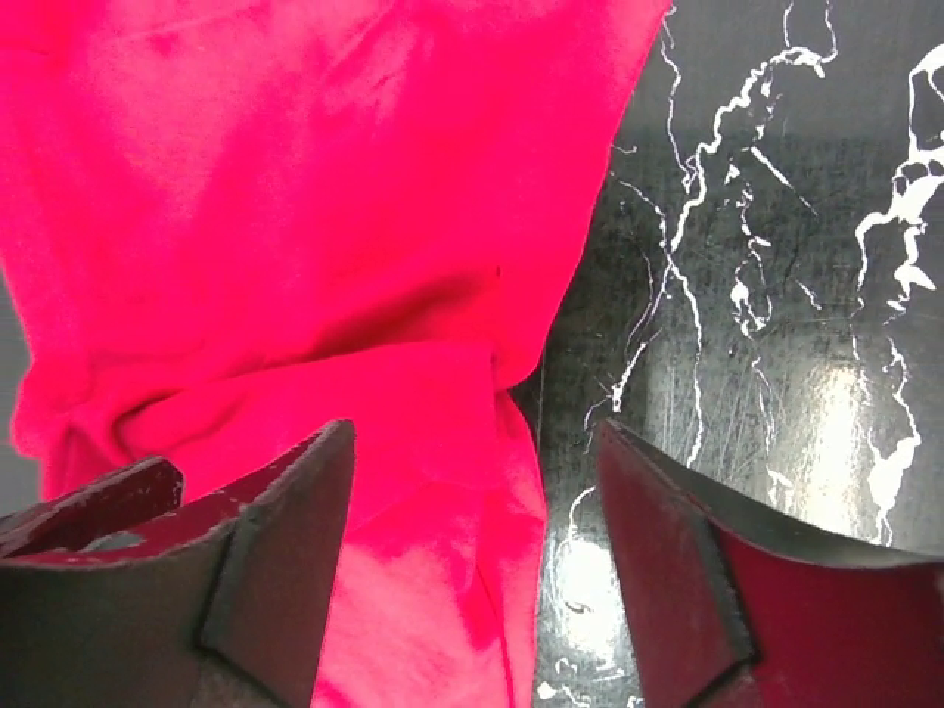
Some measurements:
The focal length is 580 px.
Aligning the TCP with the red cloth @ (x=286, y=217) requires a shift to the left.
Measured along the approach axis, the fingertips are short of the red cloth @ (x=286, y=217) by 92 mm.
